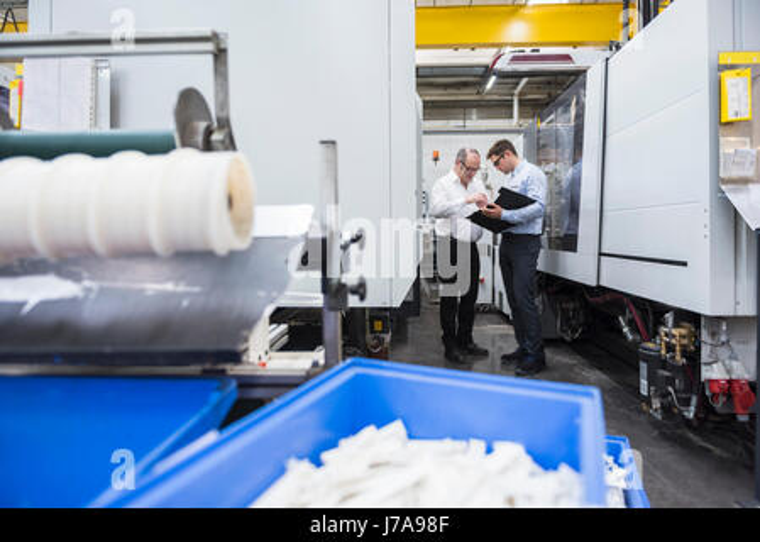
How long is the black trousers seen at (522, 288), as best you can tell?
0.94 metres

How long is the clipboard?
0.43 metres

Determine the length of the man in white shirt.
1.83 metres

